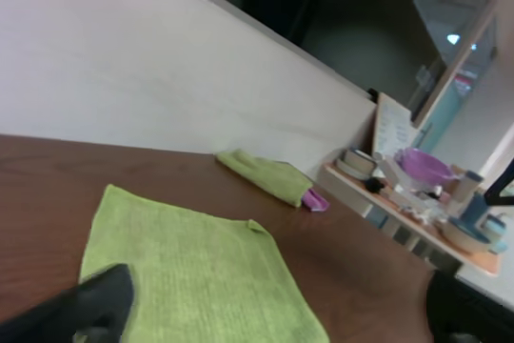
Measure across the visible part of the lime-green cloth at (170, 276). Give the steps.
Actual size ≈ 31.7 cm
Endpoints: (85, 255), (311, 312)
Size in pixels = √((311 - 85)² + (312 - 255)²) = 233 px
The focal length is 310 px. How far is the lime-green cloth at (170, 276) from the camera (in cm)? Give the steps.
Depth = focal length × actual size / size in pixels = 310 × 31.7 / 233 = 42.2 cm
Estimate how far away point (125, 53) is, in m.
0.62
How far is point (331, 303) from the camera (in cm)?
51.3
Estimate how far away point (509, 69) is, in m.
2.39
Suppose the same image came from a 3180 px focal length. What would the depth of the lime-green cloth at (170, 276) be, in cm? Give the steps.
Depth = focal length × actual size / size in pixels = 3180 × 31.7 / 233 = 432.6 cm
